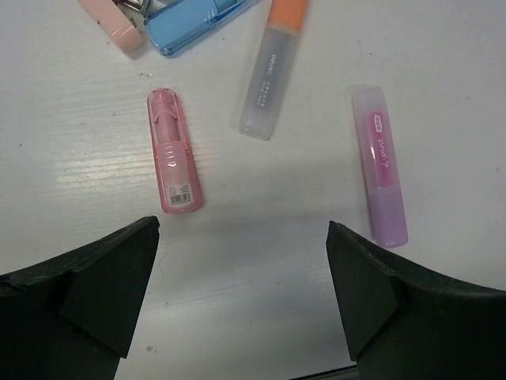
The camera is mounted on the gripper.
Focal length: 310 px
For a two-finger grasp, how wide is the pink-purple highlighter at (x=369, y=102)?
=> 2.3 cm
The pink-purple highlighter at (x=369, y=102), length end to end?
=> 12.0 cm
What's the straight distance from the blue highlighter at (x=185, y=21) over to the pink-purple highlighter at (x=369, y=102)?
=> 13.9 cm
